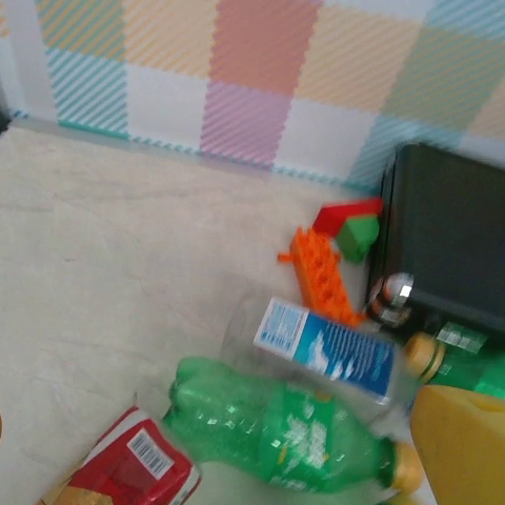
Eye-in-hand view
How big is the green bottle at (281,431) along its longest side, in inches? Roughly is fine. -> 6
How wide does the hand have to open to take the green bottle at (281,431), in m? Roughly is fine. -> 0.06
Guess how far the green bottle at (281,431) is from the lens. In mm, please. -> 235
